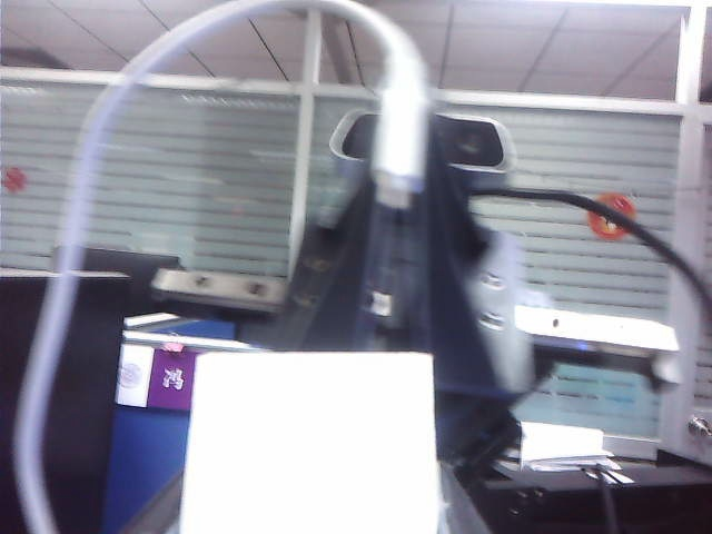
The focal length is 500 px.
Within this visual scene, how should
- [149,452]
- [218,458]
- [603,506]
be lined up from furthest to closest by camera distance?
1. [149,452]
2. [603,506]
3. [218,458]

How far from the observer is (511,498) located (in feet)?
0.858

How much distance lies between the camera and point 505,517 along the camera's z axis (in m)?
0.258

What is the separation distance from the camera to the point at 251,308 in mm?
175

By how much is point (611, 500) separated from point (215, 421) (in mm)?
296

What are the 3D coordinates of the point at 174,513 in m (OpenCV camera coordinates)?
(-0.032, 0.041, 0.084)

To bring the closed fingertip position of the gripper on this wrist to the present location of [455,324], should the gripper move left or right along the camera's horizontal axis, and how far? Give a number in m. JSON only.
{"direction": "right", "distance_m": 0.038}

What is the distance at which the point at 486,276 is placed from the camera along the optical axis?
7.58 inches

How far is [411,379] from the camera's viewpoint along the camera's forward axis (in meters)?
0.086

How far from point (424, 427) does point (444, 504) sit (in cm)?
1.4

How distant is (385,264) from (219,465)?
76mm

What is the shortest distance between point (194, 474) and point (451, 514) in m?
0.042

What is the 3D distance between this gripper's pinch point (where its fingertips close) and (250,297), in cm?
9.0

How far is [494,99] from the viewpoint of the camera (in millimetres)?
1163

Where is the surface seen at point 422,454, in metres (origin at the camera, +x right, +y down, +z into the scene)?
(0.009, 0.031, 0.083)

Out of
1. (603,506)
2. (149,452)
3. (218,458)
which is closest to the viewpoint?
(218,458)

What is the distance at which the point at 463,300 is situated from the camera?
0.517ft

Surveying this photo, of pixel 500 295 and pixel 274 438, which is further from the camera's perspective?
pixel 500 295

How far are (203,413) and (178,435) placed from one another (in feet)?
2.405

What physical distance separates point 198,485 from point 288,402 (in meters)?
0.018

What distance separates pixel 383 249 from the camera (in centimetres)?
13.8

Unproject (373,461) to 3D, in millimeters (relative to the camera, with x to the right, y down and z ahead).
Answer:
(1, 31, 82)

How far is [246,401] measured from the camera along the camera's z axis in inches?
3.25

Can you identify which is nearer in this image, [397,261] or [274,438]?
[274,438]

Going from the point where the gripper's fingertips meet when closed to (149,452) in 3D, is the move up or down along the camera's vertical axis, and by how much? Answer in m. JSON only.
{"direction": "down", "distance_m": 0.228}

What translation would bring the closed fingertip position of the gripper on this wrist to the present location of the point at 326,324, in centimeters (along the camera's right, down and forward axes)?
(-0.1, -2.3, 4.0)

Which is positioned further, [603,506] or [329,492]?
[603,506]
